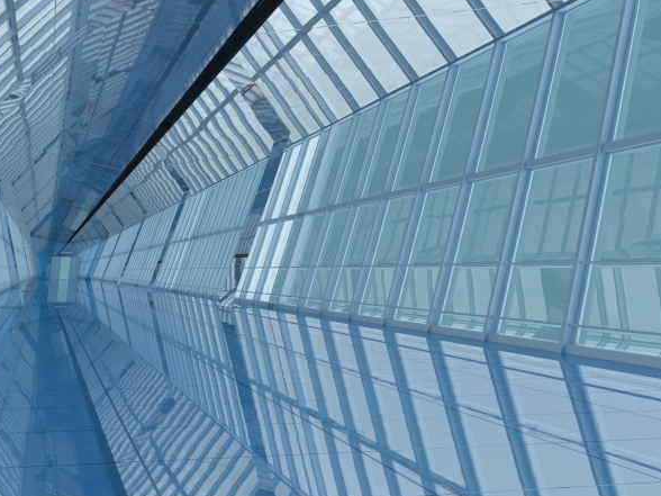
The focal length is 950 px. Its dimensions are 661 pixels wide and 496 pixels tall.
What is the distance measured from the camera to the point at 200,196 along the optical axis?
144ft

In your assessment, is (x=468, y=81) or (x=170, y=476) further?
(x=468, y=81)

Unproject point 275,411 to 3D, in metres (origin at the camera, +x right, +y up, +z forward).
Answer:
(-0.32, -0.92, 6.39)

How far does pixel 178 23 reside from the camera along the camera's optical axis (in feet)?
38.0

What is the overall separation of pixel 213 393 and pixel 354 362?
8.85 feet

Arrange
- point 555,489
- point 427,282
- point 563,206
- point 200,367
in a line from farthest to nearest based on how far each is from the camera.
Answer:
1. point 563,206
2. point 427,282
3. point 200,367
4. point 555,489

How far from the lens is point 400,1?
11.1 meters

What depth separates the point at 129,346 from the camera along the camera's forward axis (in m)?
11.6

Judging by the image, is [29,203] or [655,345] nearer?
[655,345]

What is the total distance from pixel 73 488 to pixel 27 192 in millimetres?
43518

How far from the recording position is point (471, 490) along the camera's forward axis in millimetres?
4152

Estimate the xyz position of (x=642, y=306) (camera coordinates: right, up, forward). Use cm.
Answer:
(1214, -214, 3927)

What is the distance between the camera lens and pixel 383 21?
12201 millimetres

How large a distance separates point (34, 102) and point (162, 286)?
2387 cm

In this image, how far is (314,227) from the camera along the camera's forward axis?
40.1 m

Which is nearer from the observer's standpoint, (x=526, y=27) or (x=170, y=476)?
(x=170, y=476)

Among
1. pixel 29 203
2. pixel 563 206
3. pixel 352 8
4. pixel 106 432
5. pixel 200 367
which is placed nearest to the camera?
pixel 106 432

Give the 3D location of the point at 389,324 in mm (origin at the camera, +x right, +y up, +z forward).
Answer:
(972, -1154, 16713)

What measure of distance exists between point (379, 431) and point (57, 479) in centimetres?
187

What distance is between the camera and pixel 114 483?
4.27 meters

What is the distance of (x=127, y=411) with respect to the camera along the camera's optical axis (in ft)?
20.8

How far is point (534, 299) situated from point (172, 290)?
52.3 feet

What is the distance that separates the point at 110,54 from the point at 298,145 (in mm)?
11538
